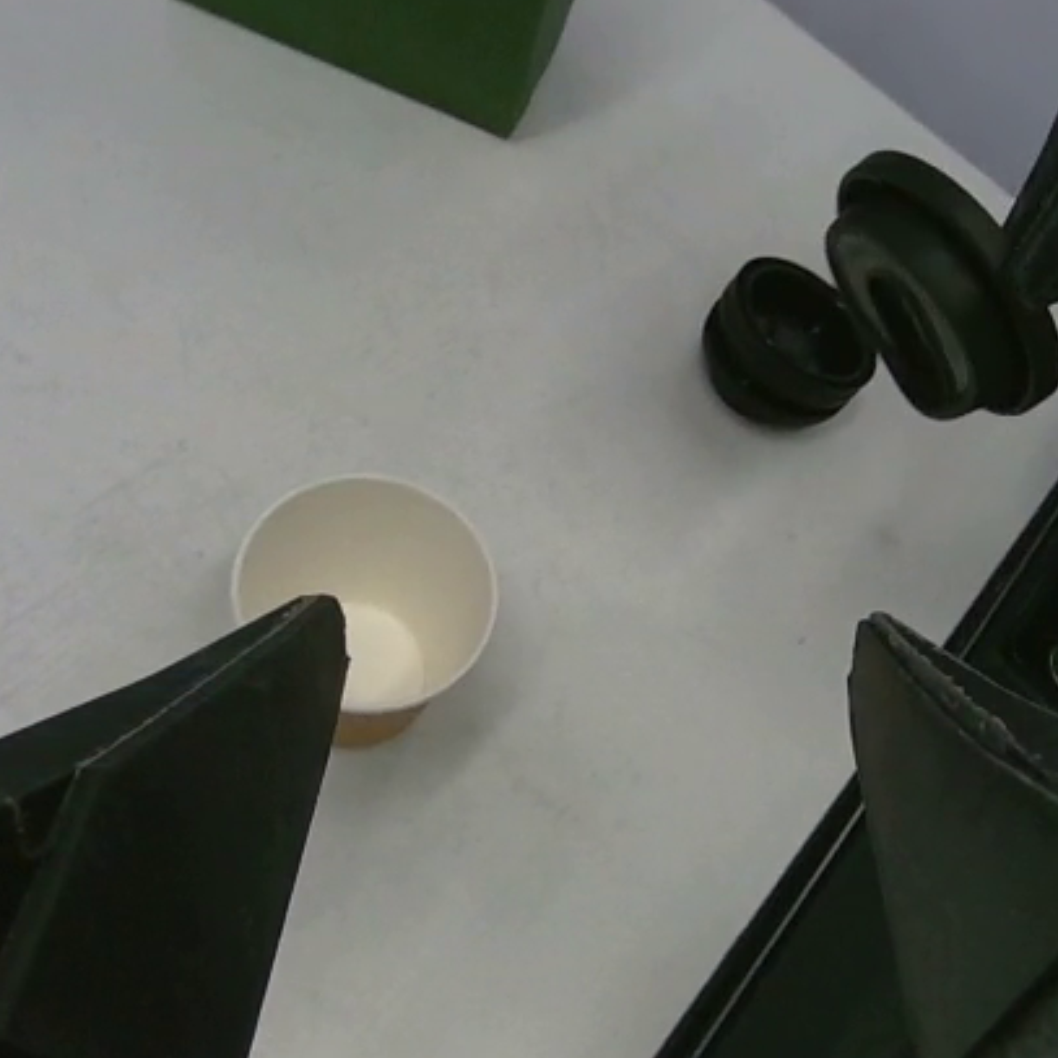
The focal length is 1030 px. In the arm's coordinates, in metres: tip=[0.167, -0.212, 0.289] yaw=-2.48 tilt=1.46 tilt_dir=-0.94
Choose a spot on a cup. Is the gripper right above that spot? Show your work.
Cup: at (380, 544)
Going straight down, the gripper lands at: (380, 940)
Error right in the picture: about -0.025 m
Error up in the picture: about 0.134 m
Picture right, in the arm's axes = (cos(yaw), sin(yaw)) = (cos(-2.48), sin(-2.48)) = (-0.789, -0.614)
Picture up, in the arm's axes = (-sin(yaw), cos(yaw)) = (0.614, -0.789)
Move = error right * picture right + error up * picture up = -0.025 * (-0.789, -0.614) + 0.134 * (0.614, -0.789) = (0.102, -0.090) m
Goal = tip + move = (0.167, -0.212) + (0.102, -0.090) = (0.269, -0.302) m
Distance to move = sqrt(0.102^2 + (-0.090)^2) = 0.136 m
Lined up (within 0.02 m)? 0.136 >= 0.02, so no
